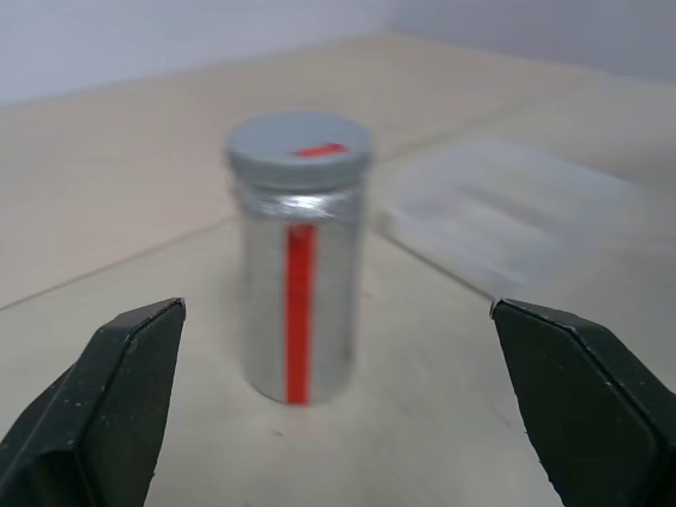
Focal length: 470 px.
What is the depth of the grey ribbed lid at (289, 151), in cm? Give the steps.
Physical size ≈ 4.5 cm
Opposite edges: (226, 151), (370, 151)
Size in the image = 370 − 226 = 144 px
Distance from the camera = focal length × physical size / size in the image = 470 × 4.5 / 144 = 14.7 cm
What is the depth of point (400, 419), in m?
0.189
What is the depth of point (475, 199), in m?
0.332
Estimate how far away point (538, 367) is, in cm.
8.6
